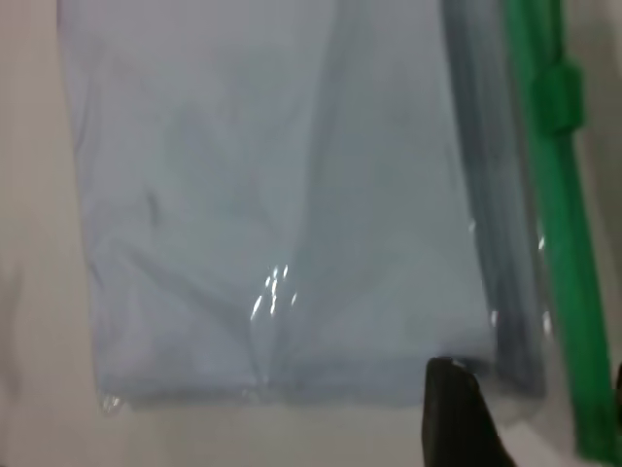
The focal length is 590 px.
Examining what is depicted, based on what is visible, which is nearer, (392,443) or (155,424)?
(392,443)

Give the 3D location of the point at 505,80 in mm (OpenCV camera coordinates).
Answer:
(49, -38, 145)

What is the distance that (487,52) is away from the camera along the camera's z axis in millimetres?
148

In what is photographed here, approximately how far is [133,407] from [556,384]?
213 millimetres

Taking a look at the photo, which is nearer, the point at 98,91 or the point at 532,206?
the point at 532,206

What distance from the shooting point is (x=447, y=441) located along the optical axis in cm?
8.9

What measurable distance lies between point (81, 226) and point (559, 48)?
25.5 cm

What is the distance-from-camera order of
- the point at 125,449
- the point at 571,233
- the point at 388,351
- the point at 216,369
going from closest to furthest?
the point at 571,233 < the point at 388,351 < the point at 216,369 < the point at 125,449

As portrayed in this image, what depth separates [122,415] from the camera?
303mm

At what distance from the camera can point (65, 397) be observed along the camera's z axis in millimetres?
350

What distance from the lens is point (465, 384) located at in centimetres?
10.9

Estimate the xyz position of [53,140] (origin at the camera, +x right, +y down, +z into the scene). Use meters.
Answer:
(-0.138, -0.054, 0.328)

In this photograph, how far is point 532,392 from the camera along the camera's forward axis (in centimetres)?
14.9

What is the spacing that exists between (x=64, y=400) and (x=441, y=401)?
0.306 meters

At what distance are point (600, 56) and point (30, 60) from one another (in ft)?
1.014

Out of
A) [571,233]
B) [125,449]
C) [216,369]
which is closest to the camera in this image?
[571,233]

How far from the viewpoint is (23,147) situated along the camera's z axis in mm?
357

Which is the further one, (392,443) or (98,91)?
(98,91)

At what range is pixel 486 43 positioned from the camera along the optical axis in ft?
0.485

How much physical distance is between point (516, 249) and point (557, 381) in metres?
0.033

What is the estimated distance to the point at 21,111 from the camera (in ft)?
1.161

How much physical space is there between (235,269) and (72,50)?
0.159m

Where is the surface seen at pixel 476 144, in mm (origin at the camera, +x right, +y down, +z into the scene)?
(44, -24, 152)
